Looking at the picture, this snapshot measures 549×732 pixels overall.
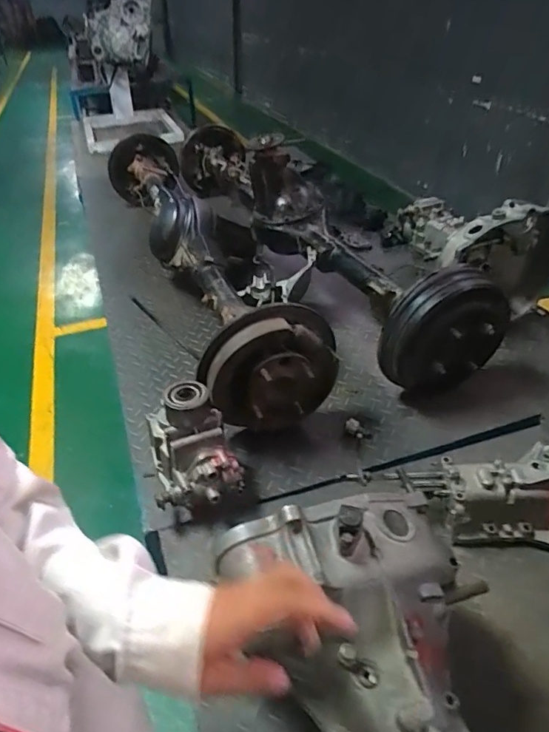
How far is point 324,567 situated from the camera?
503mm

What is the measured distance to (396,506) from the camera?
56.0 cm

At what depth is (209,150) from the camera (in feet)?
7.125

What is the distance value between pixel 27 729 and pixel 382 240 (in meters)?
1.692

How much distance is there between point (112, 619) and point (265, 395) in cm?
55.1

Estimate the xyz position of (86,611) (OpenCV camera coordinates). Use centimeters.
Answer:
(-13.1, 17.1, 34.4)

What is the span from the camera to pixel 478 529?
791 mm

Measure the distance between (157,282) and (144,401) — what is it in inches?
23.98

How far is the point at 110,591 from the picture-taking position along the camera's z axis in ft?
1.170

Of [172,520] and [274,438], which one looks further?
[274,438]

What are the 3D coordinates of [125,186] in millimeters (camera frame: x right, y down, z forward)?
(-622, -748, 2061)

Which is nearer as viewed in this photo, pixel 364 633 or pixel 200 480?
pixel 364 633

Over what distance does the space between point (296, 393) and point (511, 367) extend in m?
0.533

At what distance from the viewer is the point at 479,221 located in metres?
1.162

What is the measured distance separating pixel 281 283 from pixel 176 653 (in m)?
0.973

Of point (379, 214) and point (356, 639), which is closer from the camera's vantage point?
point (356, 639)

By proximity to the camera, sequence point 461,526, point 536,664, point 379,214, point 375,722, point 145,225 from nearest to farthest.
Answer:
1. point 375,722
2. point 536,664
3. point 461,526
4. point 379,214
5. point 145,225

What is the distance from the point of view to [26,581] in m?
0.291

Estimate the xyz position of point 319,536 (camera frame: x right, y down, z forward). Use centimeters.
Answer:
(4.5, 17.4, 51.8)

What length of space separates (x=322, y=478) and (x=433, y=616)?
1.212 feet

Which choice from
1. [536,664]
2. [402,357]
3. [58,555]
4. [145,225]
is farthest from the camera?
[145,225]

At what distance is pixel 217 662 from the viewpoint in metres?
0.336

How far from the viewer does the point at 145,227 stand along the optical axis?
6.599 ft
